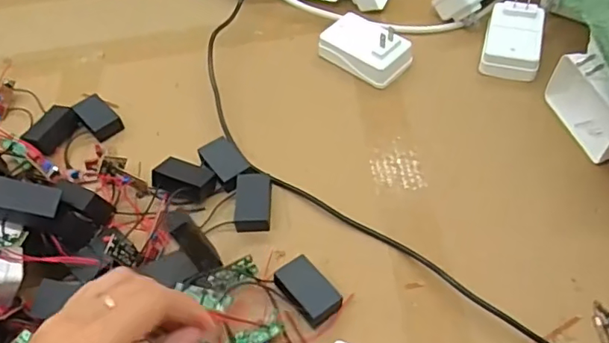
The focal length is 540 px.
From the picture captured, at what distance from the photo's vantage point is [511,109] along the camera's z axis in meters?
0.518

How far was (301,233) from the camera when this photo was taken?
1.475 feet

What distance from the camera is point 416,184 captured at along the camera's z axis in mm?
473

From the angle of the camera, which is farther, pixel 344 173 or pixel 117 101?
pixel 117 101

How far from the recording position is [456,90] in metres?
0.539

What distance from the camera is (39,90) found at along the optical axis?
57.9cm

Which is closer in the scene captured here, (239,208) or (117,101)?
(239,208)

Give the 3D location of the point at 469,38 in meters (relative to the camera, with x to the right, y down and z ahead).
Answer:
(0.178, -0.143, 0.583)

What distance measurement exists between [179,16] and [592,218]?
1.625ft

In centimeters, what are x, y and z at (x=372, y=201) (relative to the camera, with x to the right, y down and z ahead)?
(5.9, 2.6, 46.4)

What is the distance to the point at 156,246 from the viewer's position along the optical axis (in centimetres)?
44.6

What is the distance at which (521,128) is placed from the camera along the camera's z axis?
50.3 cm

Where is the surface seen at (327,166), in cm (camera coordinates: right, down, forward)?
(2.1, -0.5, 49.2)

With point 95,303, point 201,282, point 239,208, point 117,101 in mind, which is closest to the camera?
point 95,303

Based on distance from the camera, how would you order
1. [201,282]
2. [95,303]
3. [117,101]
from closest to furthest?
[95,303] < [201,282] < [117,101]

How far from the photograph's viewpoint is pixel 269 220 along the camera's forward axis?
45.4 cm

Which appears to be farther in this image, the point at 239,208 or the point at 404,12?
the point at 404,12

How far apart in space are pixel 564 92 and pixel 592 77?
60mm

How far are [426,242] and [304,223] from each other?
101mm

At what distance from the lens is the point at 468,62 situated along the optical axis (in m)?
0.560

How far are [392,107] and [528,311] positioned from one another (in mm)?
229

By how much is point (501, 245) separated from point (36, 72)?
511mm

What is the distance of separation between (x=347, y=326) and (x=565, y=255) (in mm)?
181
